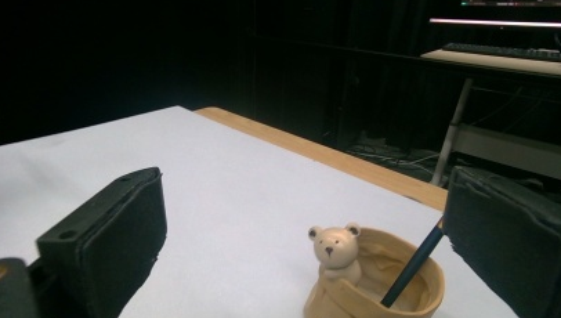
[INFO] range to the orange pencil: not in view
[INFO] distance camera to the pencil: 0.19 m
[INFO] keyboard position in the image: [509, 51]
